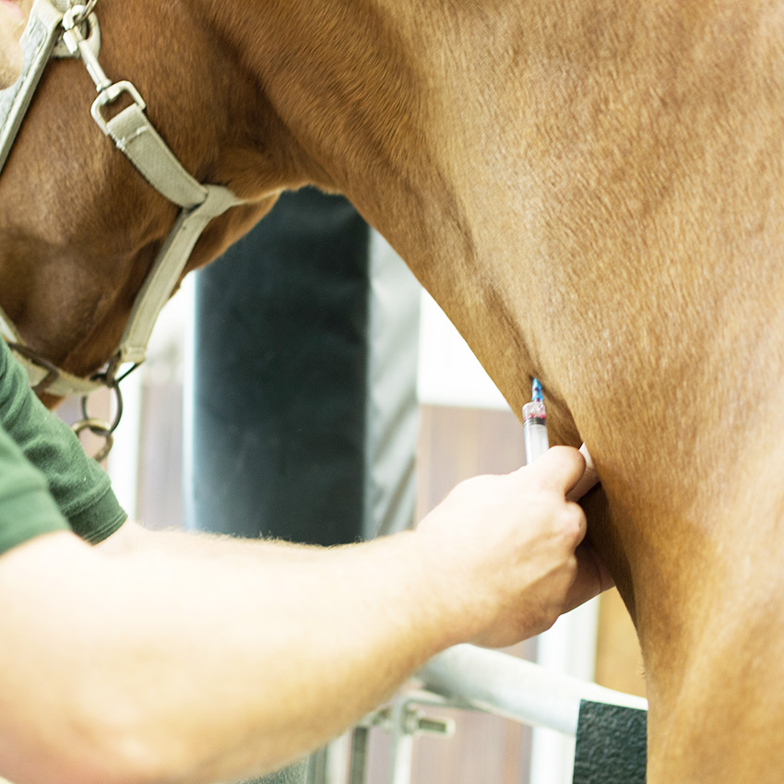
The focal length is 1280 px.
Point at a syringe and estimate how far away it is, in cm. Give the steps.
Position in the image: (535, 425)
Edges: (529, 464), (535, 378)
Size in pixels = √((535 - 529)² + (464 - 378)²) = 86 px
Actual size ≈ 6.2 cm
Depth = focal length · actual size / size in pixels = 1280 · 6.2 / 86 = 92.3 cm
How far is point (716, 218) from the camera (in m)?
0.84
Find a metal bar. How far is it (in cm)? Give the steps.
Position in the image: (515, 687)
Edges: (424, 669), (644, 709)
Size in pixels = √((644 - 424)² + (709 - 669)²) = 224 px
Actual size ≈ 20.7 cm
Depth = focal length · actual size / size in pixels = 1280 · 20.7 / 224 = 118.3 cm
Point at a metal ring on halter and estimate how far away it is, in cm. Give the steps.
Position in the image: (116, 413)
Edges: (98, 434), (115, 378)
Size in pixels = √((115 - 98)² + (434 - 378)²) = 59 px
Actual size ≈ 5.7 cm
Depth = focal length · actual size / size in pixels = 1280 · 5.7 / 59 = 123.7 cm
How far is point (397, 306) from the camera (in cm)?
171.8
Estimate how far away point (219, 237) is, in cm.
121.5
